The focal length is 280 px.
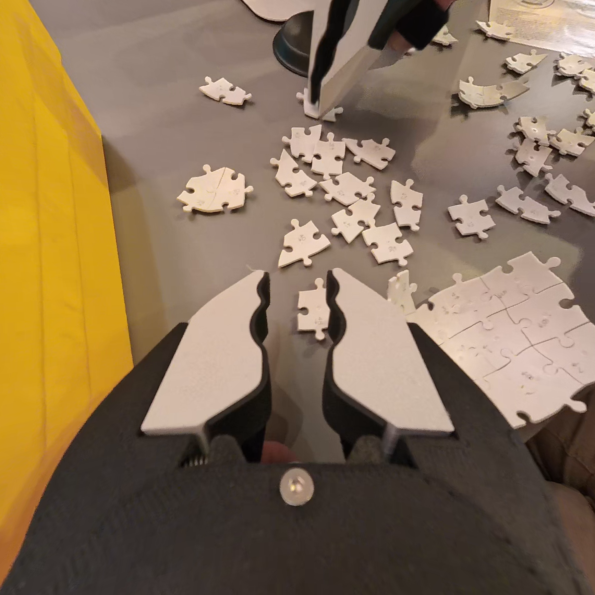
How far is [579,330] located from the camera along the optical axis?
14.8 cm

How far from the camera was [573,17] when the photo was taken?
0.30 meters

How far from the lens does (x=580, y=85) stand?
0.27 meters

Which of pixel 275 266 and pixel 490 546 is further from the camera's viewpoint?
pixel 275 266

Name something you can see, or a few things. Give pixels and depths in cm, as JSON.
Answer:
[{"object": "yellow bin", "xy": [23, 215], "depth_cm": 9.5}, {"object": "grey table", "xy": [183, 108], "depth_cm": 23.2}]

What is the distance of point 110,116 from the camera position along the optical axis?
8.88 inches

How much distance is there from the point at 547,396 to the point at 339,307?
0.14 metres

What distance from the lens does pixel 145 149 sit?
0.22m

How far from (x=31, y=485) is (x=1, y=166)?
0.10 meters

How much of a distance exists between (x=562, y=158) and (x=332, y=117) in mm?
197

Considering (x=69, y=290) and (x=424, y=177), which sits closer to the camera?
(x=69, y=290)

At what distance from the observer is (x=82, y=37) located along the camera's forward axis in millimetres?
257

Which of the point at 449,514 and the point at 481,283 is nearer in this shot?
the point at 449,514

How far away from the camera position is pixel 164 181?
0.21m

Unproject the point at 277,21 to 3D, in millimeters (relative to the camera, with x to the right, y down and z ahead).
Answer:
(-21, -284, 279)

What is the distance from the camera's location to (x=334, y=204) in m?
0.21

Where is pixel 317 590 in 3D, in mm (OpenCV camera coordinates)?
(3, 41, 39)

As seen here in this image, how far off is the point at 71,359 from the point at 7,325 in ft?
0.10
